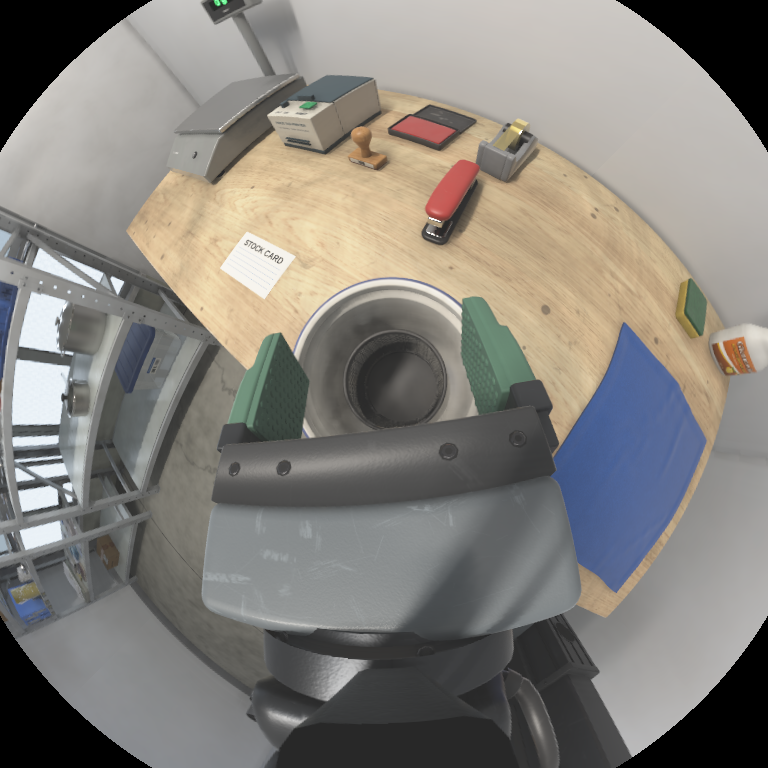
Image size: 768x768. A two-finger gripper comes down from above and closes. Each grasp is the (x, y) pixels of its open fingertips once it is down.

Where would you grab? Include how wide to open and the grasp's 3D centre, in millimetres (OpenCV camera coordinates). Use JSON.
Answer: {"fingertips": [[346, 143], [380, 145]], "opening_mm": 58, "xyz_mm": [-31, -366, 298]}

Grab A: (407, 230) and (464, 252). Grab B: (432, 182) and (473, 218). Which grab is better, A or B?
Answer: B

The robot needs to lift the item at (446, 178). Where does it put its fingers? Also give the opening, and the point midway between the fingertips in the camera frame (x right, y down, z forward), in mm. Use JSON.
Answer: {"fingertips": [[430, 187], [476, 206]], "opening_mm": 68, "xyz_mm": [92, -249, 292]}

